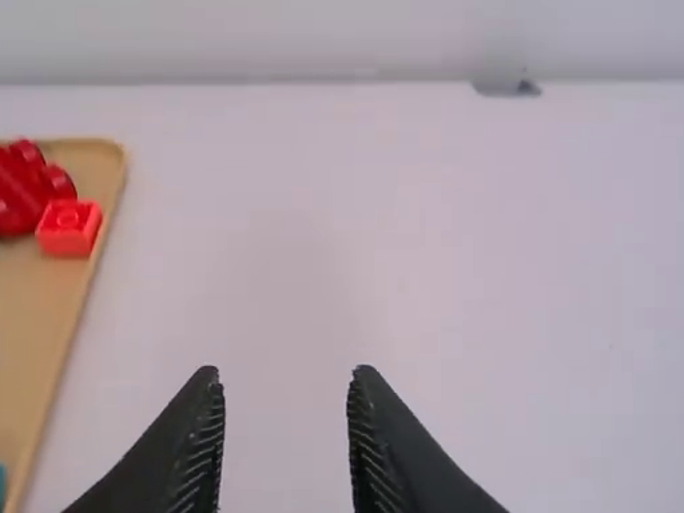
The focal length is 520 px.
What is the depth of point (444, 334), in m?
0.297
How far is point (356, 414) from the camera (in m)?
0.090
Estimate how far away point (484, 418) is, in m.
0.258
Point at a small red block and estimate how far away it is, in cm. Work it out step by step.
Position in the image: (66, 233)
Opposite edges: (68, 199), (68, 255)
Size in the image = 255 - 199 = 56 px
Physical size: about 3.7 cm
Distance = focal length * physical size / size in the image = 520 * 3.7 / 56 = 34.4 cm
